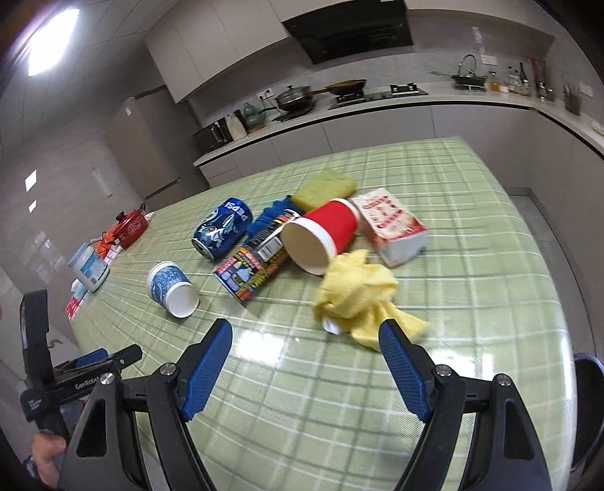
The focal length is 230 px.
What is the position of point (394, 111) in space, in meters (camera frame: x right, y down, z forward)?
(0.590, -0.973, 1.207)

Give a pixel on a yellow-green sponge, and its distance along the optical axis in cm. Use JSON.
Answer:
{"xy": [325, 189], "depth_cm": 35.2}

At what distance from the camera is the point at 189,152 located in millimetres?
2072

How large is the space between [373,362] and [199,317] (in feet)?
0.785

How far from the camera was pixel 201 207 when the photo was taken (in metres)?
0.627

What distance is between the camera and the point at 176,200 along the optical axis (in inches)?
84.67

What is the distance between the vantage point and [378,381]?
165 mm

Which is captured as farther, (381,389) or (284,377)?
(284,377)

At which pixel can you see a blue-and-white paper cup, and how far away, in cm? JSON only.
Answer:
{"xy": [172, 289], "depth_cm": 27.7}

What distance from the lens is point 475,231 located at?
22.7cm

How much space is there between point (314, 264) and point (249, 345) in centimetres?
11.8

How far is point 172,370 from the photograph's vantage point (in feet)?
0.217

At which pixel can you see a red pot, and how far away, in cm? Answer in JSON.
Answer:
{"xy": [130, 229], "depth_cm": 73.0}

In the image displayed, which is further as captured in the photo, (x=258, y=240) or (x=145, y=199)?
(x=145, y=199)

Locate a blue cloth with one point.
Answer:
(270, 217)

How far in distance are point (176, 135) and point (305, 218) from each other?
2.458 meters

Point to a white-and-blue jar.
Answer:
[89, 270]

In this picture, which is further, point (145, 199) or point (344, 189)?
point (145, 199)

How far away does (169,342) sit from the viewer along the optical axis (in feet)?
0.926

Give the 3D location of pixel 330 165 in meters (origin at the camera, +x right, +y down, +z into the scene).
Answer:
(0.060, -0.215, 0.496)

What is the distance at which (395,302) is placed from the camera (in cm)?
21.2

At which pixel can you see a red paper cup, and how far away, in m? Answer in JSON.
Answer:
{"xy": [321, 236], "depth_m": 0.232}

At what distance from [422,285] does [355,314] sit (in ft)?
0.272
